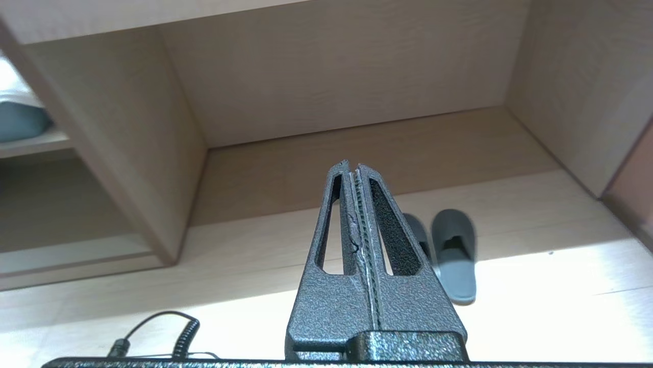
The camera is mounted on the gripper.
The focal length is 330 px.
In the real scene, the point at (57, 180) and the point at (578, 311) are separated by 155 centimeters, point to point.
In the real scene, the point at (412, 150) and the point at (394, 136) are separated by 10 centimeters, point to point.
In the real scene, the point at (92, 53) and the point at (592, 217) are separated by 124 centimeters, point to point.
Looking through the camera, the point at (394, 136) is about 120 centimeters away.
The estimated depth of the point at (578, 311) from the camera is 69 centimeters.
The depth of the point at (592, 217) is 86 centimeters.
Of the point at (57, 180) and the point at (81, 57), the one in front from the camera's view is the point at (81, 57).
